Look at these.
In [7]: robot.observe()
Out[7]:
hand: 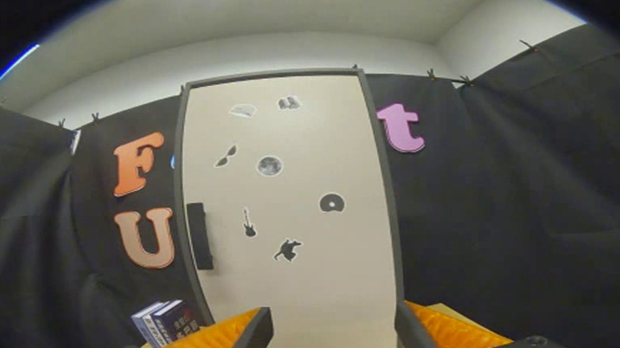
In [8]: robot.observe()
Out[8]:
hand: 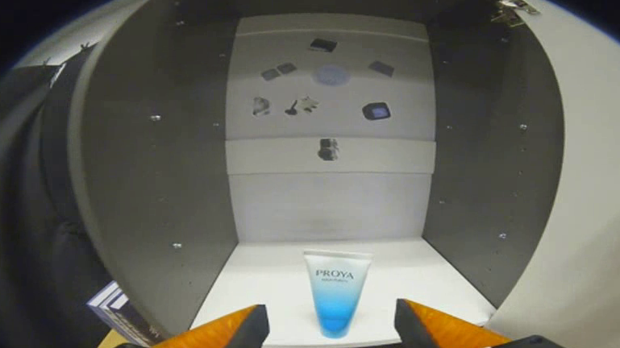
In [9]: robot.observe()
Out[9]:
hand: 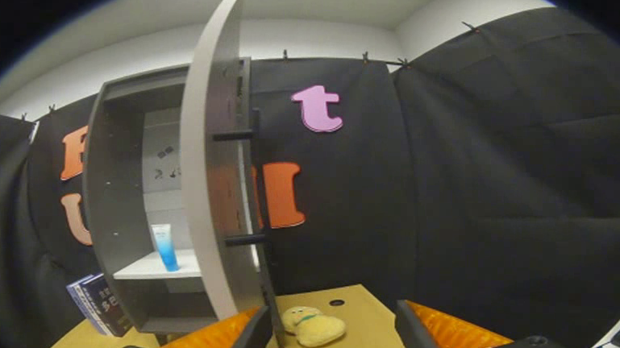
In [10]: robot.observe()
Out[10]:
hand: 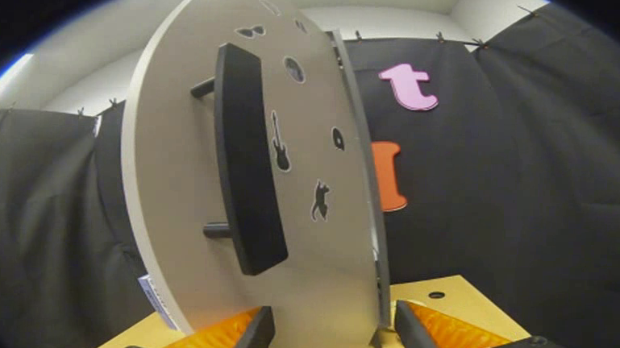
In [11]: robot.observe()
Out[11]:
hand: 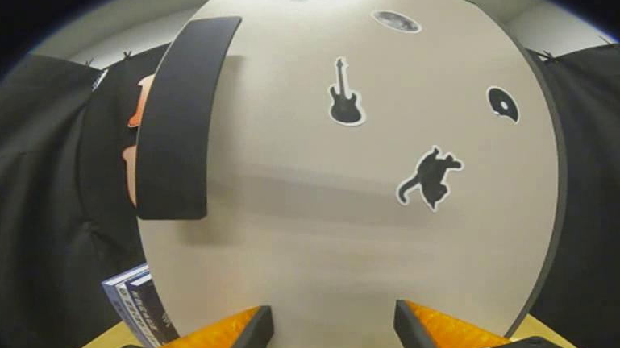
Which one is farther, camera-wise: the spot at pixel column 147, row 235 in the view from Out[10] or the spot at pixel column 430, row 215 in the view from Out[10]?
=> The spot at pixel column 430, row 215 in the view from Out[10].
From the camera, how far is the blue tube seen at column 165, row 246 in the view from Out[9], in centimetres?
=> Approximately 52.6 centimeters.
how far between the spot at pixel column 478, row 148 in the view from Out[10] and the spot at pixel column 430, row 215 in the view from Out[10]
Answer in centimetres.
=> Approximately 38.7 centimeters.
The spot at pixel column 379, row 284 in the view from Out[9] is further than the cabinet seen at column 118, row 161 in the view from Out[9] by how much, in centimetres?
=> Approximately 46.8 centimeters.
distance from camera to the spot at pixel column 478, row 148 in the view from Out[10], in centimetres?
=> Approximately 92.3 centimeters.
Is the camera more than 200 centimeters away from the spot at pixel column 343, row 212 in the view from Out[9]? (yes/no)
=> No.
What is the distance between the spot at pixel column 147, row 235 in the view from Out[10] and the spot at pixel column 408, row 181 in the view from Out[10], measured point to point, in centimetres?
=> Approximately 96.8 centimeters.
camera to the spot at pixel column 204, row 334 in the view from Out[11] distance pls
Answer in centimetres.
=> Approximately 10.0 centimeters.
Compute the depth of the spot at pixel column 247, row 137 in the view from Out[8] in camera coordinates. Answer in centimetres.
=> Approximately 44.9 centimeters.
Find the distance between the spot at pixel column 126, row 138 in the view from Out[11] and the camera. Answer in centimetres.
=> Approximately 98.9 centimeters.
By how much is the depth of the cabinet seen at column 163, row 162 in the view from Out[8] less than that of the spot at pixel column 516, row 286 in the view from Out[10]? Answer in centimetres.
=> 53.3 centimeters.
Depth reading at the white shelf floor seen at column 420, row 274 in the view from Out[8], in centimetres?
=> Approximately 34.6 centimeters.
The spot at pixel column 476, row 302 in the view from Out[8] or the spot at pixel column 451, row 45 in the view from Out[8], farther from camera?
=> The spot at pixel column 451, row 45 in the view from Out[8].
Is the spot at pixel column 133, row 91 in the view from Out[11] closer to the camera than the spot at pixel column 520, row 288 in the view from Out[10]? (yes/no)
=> No.
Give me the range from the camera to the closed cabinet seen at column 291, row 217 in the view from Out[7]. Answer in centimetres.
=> Approximately 46.8 centimeters.
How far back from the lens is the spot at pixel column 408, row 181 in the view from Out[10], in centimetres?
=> Approximately 96.1 centimeters.
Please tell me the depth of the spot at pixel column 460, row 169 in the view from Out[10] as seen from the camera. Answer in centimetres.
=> Approximately 92.6 centimeters.
